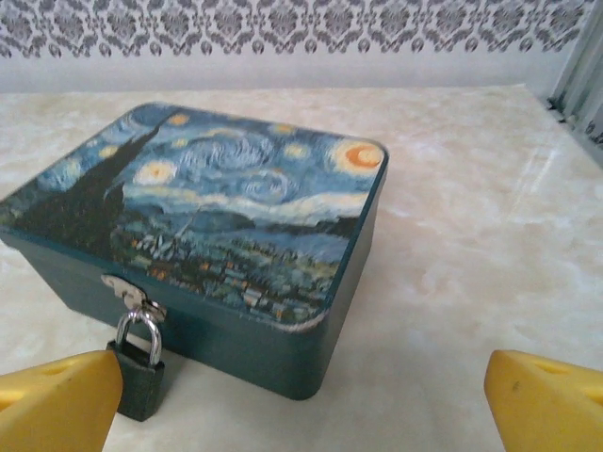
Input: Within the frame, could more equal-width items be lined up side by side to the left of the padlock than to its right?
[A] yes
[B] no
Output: [B]
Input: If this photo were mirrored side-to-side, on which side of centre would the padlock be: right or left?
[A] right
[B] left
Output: [A]
